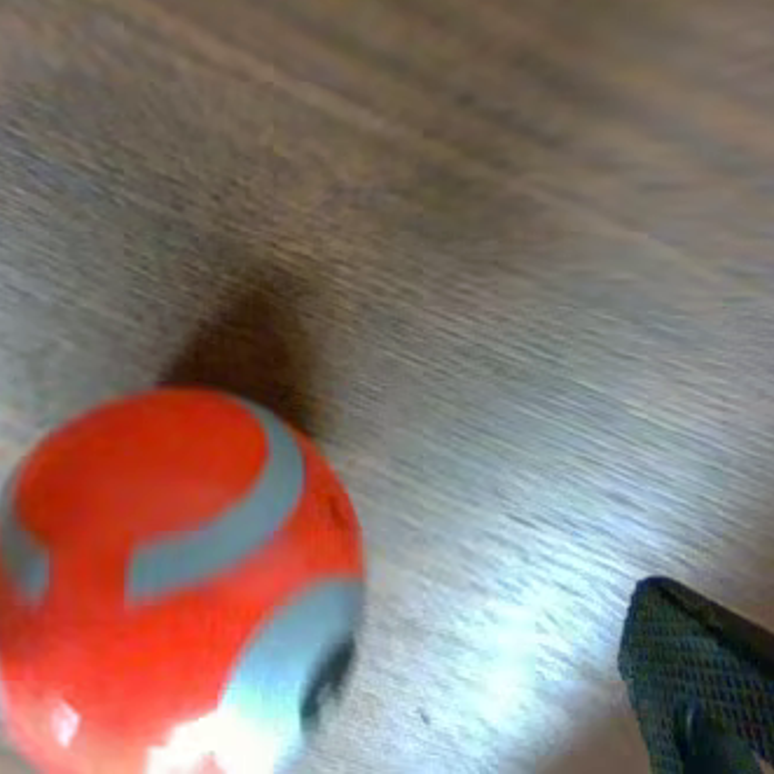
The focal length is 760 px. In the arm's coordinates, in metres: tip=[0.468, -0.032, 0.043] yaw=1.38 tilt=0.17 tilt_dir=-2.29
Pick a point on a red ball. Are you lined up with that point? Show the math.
Red ball: at (171, 541)
Going straight down, the gripper lands at: (268, 623)
Gap right in the image ≈ -0.011 m
Gap up in the image ≈ 0.011 m
Image right, in the arm's axes = (cos(yaw), sin(yaw)) = (cos(1.38), sin(1.38)) = (0.190, 0.982)
Image up, in the arm's axes = (-sin(yaw), cos(yaw)) = (-0.982, 0.190)
Move = gap right × image right + gap up × image up = -0.011 × (0.190, 0.982) + 0.011 × (-0.982, 0.190) = (-0.013, -0.009) m
Target = tip + move = (0.468, -0.032) + (-0.013, -0.009) = (0.455, -0.041) m
Length of the move = √((-0.013)² + (-0.009)²) = 0.016 m
Lined up (within 0.02 m)? 0.016 < 0.02, so yes
